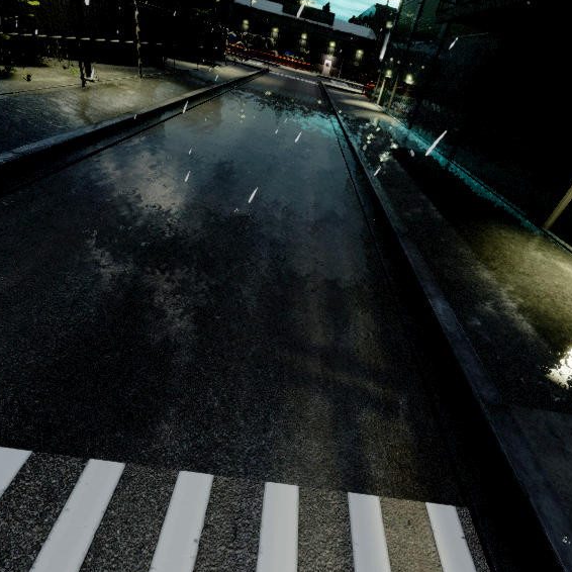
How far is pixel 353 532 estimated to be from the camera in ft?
8.12

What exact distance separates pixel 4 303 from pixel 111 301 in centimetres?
105

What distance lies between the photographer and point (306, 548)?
2341 millimetres

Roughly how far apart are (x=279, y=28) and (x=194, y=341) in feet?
271

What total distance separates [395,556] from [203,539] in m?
1.44

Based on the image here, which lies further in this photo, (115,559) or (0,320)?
(0,320)

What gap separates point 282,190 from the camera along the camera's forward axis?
8.26 metres

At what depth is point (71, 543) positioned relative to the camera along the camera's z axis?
7.04 ft

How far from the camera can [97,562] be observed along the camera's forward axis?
82.4 inches

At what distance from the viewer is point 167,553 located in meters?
2.19

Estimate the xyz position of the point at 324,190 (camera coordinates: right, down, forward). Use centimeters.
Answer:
(109, -262, 892)

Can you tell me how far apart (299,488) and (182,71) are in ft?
90.4

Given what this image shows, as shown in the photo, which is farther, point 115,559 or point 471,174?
point 471,174

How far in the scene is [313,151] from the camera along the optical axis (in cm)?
1237

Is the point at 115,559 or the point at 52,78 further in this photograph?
the point at 52,78

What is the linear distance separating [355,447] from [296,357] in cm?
117

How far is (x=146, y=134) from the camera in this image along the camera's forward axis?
9.78m

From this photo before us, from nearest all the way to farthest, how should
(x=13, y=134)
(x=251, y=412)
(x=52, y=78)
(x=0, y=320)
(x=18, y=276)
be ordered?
(x=251, y=412)
(x=0, y=320)
(x=18, y=276)
(x=13, y=134)
(x=52, y=78)

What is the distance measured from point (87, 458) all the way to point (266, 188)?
22.4ft

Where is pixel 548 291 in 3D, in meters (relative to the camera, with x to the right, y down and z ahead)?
(5.30, 0.12, 6.38)

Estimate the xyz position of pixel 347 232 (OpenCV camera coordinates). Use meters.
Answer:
(1.33, -1.14, 6.95)

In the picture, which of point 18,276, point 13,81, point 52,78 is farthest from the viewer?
point 52,78

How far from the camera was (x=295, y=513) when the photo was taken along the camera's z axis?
2507 mm
